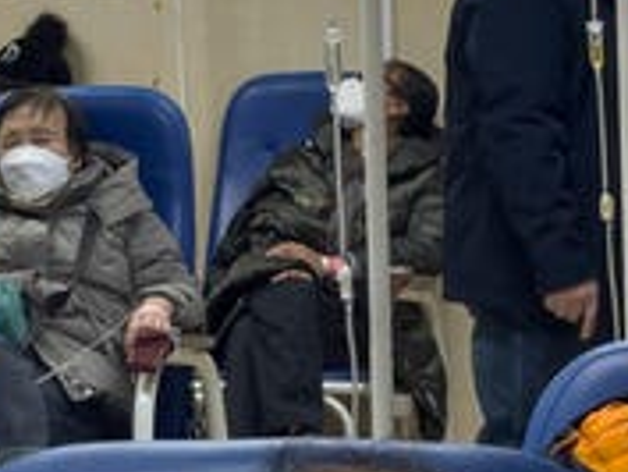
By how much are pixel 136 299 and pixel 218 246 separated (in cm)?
95

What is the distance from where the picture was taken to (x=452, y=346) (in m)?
9.41

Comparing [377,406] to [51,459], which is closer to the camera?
[51,459]

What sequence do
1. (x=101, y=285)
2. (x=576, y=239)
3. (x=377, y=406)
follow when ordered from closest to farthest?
(x=377, y=406)
(x=576, y=239)
(x=101, y=285)

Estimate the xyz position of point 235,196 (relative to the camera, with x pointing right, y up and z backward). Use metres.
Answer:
(-0.17, 0.08, -8.17)

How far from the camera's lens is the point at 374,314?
9.75 feet

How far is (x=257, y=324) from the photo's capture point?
25.7 ft

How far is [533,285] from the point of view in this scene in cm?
588

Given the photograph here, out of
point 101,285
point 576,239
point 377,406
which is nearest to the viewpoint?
point 377,406

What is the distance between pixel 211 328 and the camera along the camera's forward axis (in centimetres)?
785

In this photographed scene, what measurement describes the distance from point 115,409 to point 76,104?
2.43 ft

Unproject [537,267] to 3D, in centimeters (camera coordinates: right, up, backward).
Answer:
(34, -5, -581)

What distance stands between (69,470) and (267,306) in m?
5.38

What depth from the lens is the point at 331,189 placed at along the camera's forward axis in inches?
313

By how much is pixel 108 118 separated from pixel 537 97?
185 centimetres

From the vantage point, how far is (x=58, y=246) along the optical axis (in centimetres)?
711

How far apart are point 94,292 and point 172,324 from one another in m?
0.20

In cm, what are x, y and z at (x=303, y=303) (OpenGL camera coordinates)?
(-2, -14, -778)

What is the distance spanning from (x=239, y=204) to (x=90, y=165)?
976 millimetres

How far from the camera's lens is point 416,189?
8240 millimetres

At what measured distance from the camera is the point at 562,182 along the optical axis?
19.2ft

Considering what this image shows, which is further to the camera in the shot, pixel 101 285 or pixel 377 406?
pixel 101 285

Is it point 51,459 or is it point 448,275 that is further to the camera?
point 448,275
